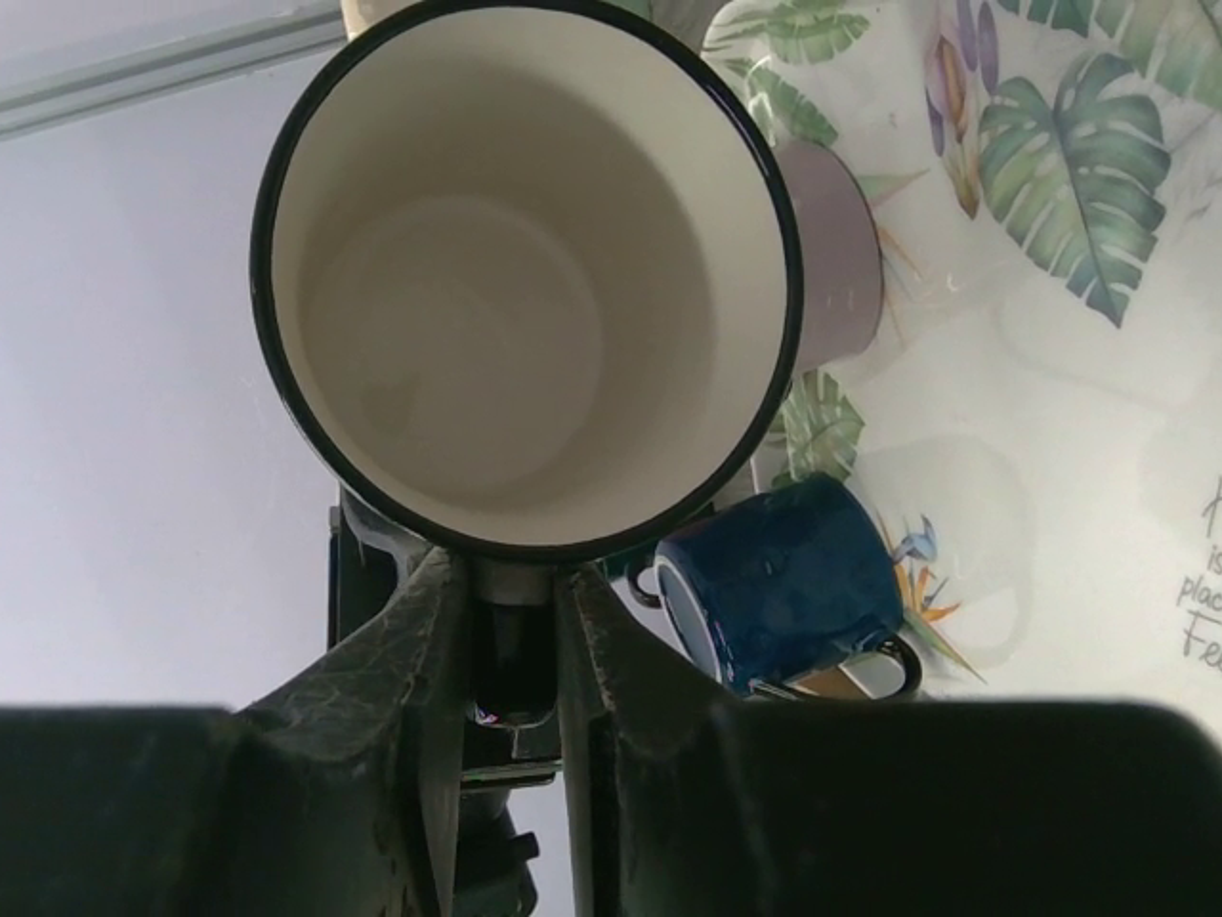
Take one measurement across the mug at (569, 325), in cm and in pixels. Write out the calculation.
Physical size ≈ 9.0 cm
Endpoints: (337, 56), (713, 493)
Size in pixels = √((713 - 337)² + (493 - 56)²) = 576 px
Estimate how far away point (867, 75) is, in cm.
26.9
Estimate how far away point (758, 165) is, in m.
0.13
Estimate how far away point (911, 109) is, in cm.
25.5
